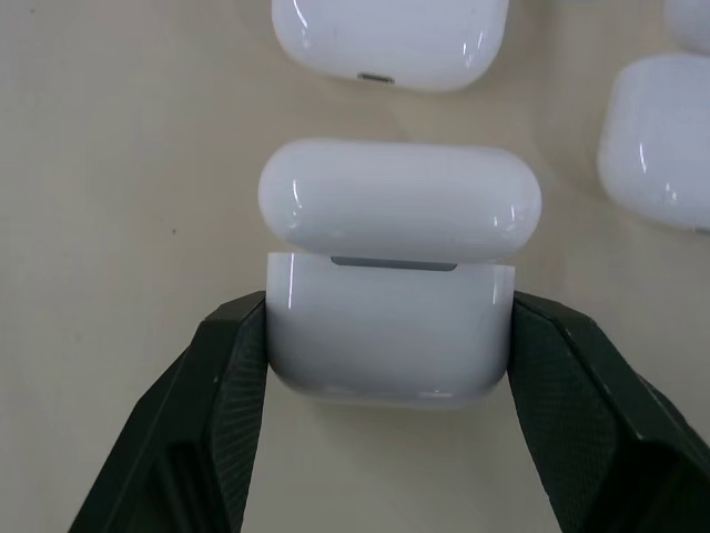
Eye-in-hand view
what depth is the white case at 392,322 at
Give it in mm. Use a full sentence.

The white case at 392,322 has a depth from the camera of 84 mm.

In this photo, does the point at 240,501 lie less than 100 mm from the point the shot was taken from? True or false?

True.

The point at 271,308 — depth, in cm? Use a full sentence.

The z-distance from the camera to the point at 271,308 is 9 cm.

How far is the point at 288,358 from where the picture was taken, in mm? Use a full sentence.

The point at 288,358 has a depth from the camera of 86 mm.

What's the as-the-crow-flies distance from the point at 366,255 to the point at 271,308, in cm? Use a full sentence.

The distance from the point at 366,255 to the point at 271,308 is 2 cm.

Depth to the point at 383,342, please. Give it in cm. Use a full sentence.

From where the picture was taken, the point at 383,342 is about 8 cm away.

